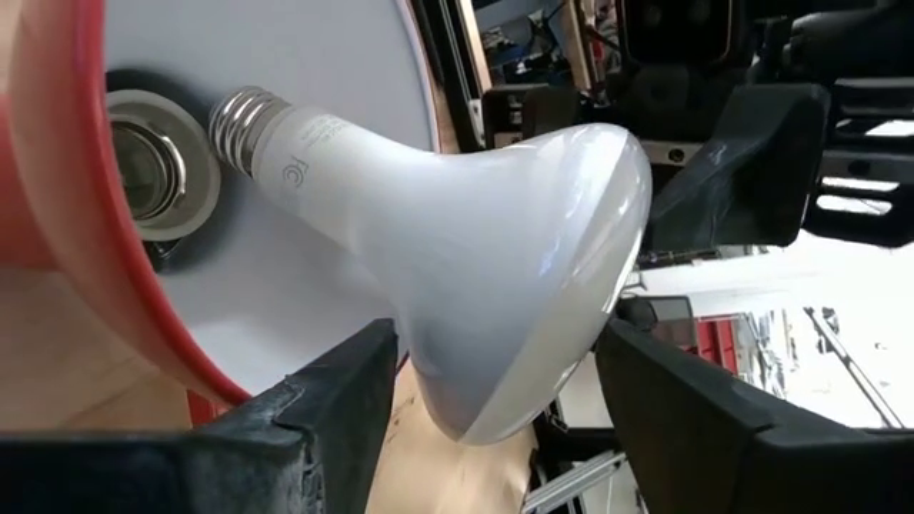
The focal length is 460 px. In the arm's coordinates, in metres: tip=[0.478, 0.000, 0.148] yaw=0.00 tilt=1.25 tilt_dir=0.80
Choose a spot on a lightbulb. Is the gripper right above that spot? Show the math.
Lightbulb: at (486, 243)
Going straight down, the gripper lands at: (113, 382)
Offset right in the image ≈ -0.022 m, ignoring height (the point only appears right of the landing spot because of the viewpoint)
Offset up in the image ≈ 0.015 m
Image right, in the arm's axes = (cos(yaw), sin(yaw)) = (cos(0.00), sin(0.00)) = (1.000, 0.000)
Image up, in the arm's axes = (-sin(yaw), cos(yaw)) = (0.000, 1.000)
Move = offset right × image right + offset up × image up = -0.022 × (1.000, 0.000) + 0.015 × (0.000, 1.000) = (-0.022, 0.015) m
Goal = tip + move = (0.478, 0.000) + (-0.022, 0.015) = (0.456, 0.015) m
Distance to move = √((-0.022)² + 0.015²) = 0.027 m
Lined up (within 0.02 m)? 0.027 ≥ 0.02, so no
